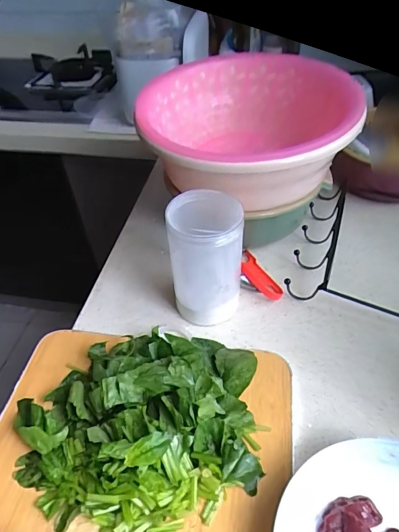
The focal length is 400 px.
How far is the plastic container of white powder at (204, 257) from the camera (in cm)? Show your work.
Endpoints: (204, 190), (204, 326)
Real span ~ 16.3 cm
Span in pixels = 326 - 190 = 136 px
Distance from the camera = focal length * real span / span in pixels = 400 * 16.3 / 136 = 47.9 cm
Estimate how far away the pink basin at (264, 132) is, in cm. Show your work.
Endpoints: (134, 121), (365, 121)
Real span ~ 33.3 cm
Span in pixels = 365 - 134 = 231 px
Distance from the camera = focal length * real span / span in pixels = 400 * 33.3 / 231 = 57.7 cm
